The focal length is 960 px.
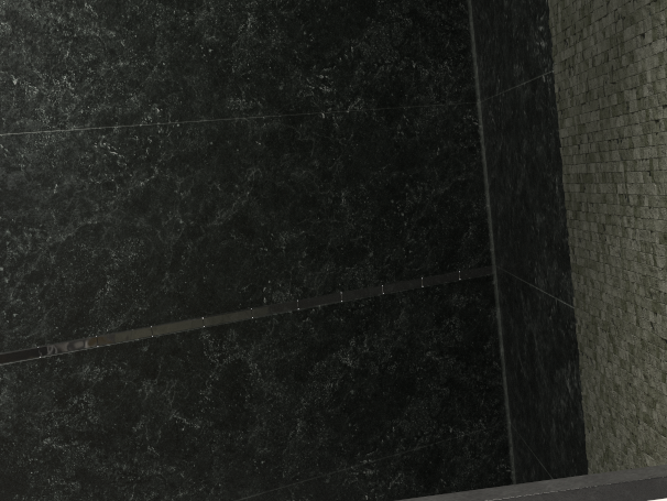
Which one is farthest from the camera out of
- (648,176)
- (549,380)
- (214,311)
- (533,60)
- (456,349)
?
(456,349)

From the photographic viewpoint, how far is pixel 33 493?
2.57 meters

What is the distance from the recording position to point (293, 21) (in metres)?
2.88

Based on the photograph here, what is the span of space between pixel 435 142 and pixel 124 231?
3.42 ft

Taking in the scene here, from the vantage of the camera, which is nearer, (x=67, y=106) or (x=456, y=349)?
(x=67, y=106)

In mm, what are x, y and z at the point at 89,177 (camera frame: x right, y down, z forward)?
(-639, -190, 2619)

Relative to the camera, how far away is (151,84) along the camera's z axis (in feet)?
8.82

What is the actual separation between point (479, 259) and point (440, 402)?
50 centimetres

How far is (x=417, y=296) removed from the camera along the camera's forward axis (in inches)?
122

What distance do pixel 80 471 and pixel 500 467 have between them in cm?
141

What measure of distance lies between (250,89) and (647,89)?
4.88ft

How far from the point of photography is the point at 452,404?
3170 millimetres

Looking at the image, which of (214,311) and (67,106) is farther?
(214,311)

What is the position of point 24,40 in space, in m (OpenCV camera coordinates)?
(-0.78, -0.53, 2.54)

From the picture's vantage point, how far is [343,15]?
2953 millimetres

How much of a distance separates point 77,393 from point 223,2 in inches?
45.4

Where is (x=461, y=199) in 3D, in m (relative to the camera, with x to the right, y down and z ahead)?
(0.43, -0.17, 3.17)

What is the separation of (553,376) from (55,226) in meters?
1.36

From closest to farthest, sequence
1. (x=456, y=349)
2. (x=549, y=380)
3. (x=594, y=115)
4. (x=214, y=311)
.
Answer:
(x=594, y=115), (x=549, y=380), (x=214, y=311), (x=456, y=349)

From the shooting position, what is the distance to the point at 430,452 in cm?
314

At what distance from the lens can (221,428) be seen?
110 inches

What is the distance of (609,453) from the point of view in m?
2.02

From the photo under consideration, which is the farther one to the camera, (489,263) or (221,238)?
(489,263)
